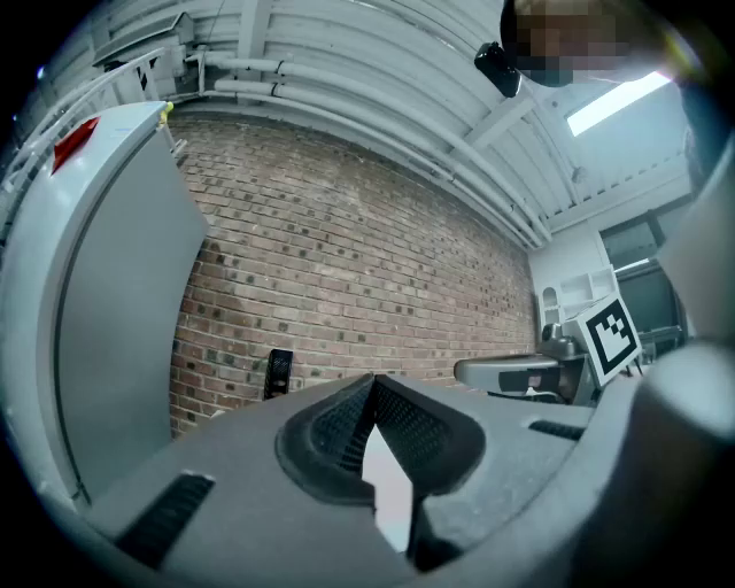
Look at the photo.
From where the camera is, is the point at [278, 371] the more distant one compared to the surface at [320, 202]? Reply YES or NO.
NO
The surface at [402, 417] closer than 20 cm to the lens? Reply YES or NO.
YES
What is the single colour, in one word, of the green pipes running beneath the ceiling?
White
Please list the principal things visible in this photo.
The photo shows a gripper, a brick wall, overhead pipes, a ceiling light, a pale cabinet-like panel and a black-and-white square marker.
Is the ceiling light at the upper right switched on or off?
The ceiling light is switched on.
